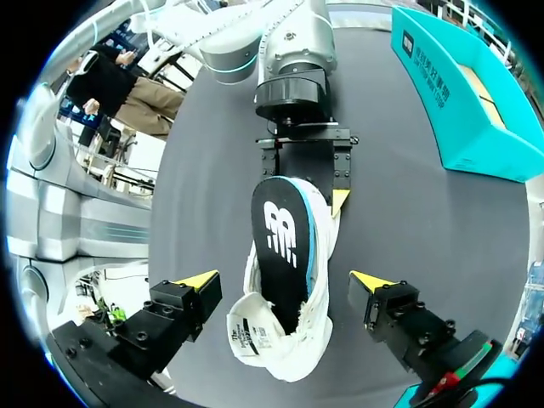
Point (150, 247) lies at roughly thirty-seven centimetres from the camera.
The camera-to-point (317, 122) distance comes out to nineteen centimetres.
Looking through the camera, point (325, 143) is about twenty-seven centimetres away.
